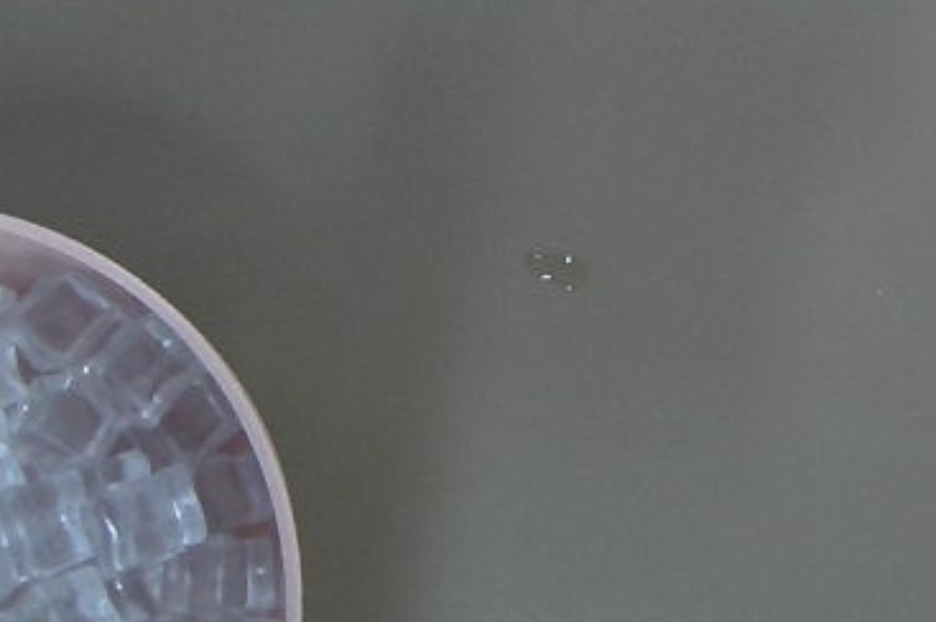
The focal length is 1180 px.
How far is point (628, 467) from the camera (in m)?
0.387
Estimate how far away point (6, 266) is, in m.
0.317
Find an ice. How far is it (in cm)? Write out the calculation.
Location: (149, 513)
Opposite edges: (132, 479), (158, 559)
Span in pixels = √((158 − 132)² + (559 − 479)²) = 84 px
Actual span ≈ 2.3 cm
Depth = focal length × actual span / span in pixels = 1180 × 2.3 / 84 = 32.3 cm
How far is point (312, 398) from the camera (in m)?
0.382
